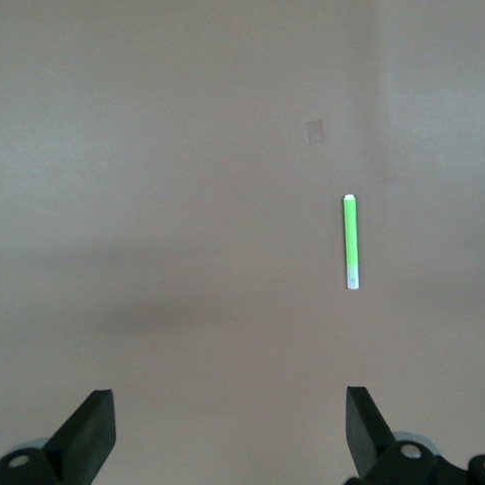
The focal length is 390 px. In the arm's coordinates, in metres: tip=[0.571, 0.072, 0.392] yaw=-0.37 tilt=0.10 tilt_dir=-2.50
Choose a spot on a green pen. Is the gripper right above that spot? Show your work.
Green pen: at (349, 199)
Going straight down, the gripper lands at: (265, 241)
Gap right in the picture ~ 0.116 m
Gap up in the picture ~ 0.059 m
Picture right, in the arm's axes = (cos(yaw), sin(yaw)) = (cos(-0.37), sin(-0.37)) = (0.932, -0.362)
Picture up, in the arm's axes = (-sin(yaw), cos(yaw)) = (0.362, 0.932)
Move = gap right * picture right + gap up * picture up = 0.116 * (0.932, -0.362) + 0.059 * (0.362, 0.932) = (0.129, 0.013) m
Target = tip + move = (0.571, 0.072) + (0.129, 0.013) = (0.700, 0.085) m
Distance to move = sqrt(0.129**2 + 0.013**2) = 0.130 m
Lined up (within 0.02 m)? 0.130 >= 0.02, so no
